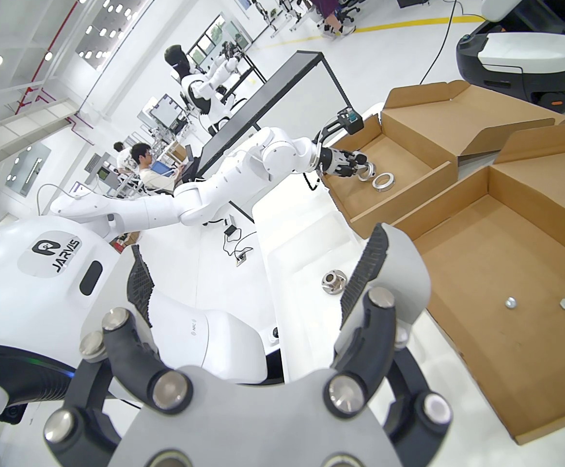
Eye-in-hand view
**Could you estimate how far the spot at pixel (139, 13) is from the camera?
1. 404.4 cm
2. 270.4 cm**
1. 404.4 cm

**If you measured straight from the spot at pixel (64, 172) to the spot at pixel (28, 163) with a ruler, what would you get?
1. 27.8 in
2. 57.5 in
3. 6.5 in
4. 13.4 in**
1. 27.8 in

